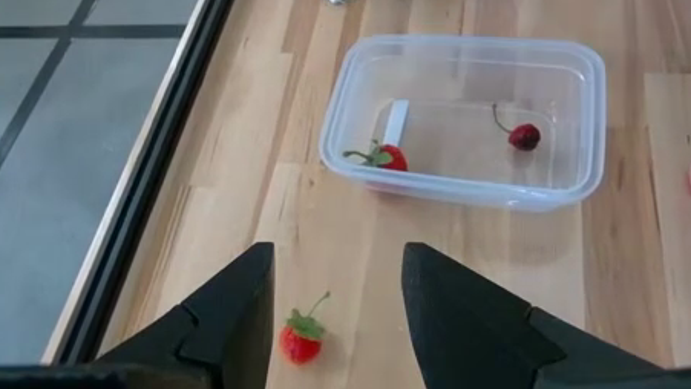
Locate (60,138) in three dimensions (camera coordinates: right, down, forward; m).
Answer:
(-1.003, -0.196, 1.655)

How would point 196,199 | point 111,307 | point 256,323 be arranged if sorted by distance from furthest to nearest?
point 196,199
point 111,307
point 256,323

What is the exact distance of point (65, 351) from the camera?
1.102ft

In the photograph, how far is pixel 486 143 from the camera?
1.230ft

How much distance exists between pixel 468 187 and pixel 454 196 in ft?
0.058

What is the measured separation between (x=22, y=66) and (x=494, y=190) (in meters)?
2.164

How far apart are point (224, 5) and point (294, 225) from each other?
0.266 m

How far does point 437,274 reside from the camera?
0.091 meters

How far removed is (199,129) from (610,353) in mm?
404

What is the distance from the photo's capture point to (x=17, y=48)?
195.4 centimetres

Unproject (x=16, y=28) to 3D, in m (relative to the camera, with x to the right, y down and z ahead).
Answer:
(-1.441, -0.728, 2.022)

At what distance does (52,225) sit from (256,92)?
135.2 cm

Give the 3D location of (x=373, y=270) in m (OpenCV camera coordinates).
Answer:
(0.018, 0.052, 0.343)

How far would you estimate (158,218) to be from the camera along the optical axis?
392mm

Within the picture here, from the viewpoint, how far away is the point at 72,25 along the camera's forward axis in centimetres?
195.5

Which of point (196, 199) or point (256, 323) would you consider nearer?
point (256, 323)

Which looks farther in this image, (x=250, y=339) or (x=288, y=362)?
(x=288, y=362)

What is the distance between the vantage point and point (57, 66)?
6.064ft

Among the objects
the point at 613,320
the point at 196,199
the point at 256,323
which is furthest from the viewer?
the point at 196,199

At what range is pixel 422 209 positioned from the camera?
359 millimetres

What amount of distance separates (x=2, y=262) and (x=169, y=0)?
1158 mm

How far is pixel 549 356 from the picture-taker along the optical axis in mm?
64

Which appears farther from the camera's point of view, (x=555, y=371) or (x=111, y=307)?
(x=111, y=307)
